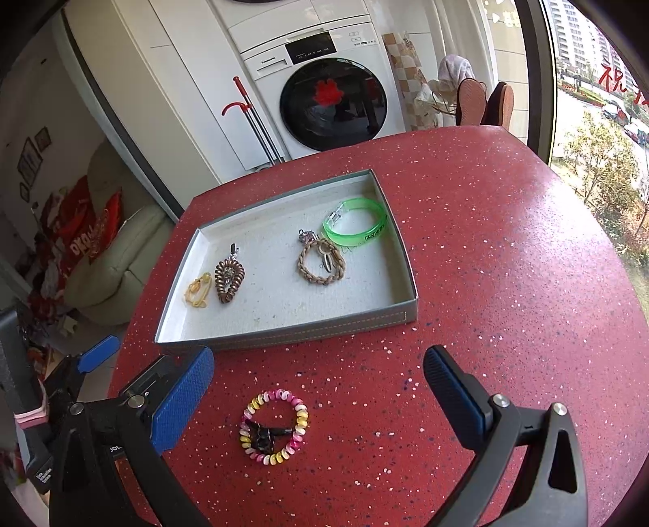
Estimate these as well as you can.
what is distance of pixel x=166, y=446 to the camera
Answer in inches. 2.2 inches
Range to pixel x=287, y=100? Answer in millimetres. 922 millimetres
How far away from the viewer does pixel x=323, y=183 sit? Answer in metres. 0.325 metres
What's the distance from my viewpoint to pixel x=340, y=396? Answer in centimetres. 18.7 centimetres
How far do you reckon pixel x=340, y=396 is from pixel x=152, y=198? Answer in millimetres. 1351 millimetres
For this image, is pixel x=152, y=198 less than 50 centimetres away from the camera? Nope
